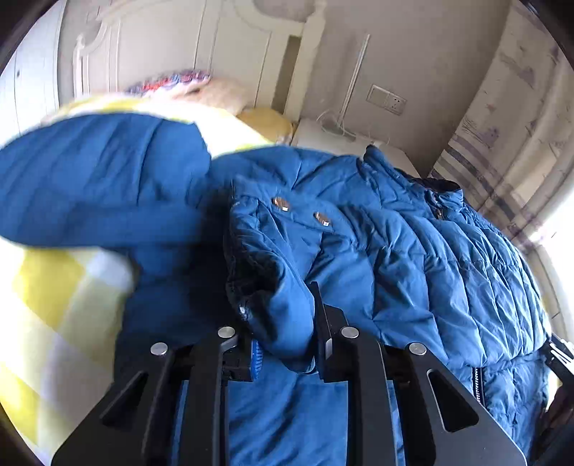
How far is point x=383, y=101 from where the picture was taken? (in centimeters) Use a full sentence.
Looking through the camera, point x=383, y=101 is about 77.4 centimeters away.
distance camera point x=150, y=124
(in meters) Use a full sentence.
Point x=150, y=124 has a depth from the camera of 0.147 meters.
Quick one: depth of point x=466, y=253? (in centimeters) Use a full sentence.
In camera coordinates, point x=466, y=253 has a depth of 16.4 centimeters.
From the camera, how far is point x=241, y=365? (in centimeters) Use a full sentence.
The distance from the camera to point x=241, y=365 is 6.4 centimeters.
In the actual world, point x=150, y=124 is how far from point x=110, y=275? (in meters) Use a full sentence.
The real-world distance between point x=150, y=124 and point x=110, y=275 is approximately 0.129 meters.
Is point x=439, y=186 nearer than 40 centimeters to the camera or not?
yes
